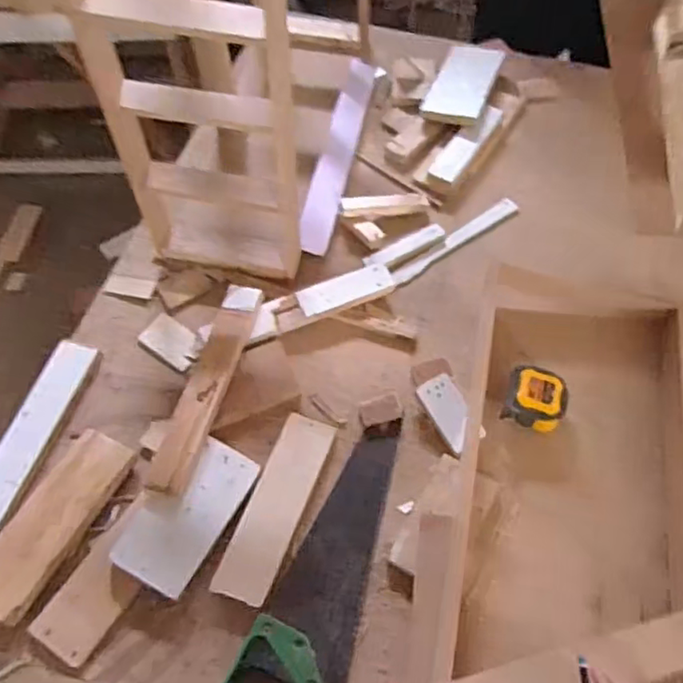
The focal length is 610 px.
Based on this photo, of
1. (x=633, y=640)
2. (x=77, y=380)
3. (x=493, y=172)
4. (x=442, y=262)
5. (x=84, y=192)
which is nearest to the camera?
(x=633, y=640)

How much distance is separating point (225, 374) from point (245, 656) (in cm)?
33.8

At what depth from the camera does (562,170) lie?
1.037 meters

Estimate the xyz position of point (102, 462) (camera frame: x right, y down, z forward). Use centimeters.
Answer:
(-29.5, 15.1, 77.1)

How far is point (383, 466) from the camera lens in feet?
2.543

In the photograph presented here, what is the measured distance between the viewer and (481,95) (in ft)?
3.447

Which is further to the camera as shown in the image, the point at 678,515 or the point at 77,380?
the point at 77,380

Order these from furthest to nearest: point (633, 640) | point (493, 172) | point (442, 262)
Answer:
point (493, 172) → point (442, 262) → point (633, 640)

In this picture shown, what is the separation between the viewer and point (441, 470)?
75.7 centimetres

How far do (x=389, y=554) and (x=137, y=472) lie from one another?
337 mm

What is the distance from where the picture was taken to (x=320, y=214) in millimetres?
937

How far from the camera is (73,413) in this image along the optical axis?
2.729 ft

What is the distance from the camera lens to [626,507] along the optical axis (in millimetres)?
746

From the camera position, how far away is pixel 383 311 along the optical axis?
2.964ft

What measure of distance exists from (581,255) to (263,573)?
64.1cm

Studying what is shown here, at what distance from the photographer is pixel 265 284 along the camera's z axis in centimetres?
92.7

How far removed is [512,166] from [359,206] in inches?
11.47

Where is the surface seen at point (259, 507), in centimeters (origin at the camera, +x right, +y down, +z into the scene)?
(-9.9, 20.2, 74.4)

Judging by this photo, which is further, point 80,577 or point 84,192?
point 84,192

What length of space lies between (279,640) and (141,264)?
56.1 centimetres

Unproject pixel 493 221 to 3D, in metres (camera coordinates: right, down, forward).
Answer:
(0.243, -0.191, 0.966)

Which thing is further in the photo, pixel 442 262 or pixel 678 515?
pixel 442 262

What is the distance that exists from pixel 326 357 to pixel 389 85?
0.552 meters
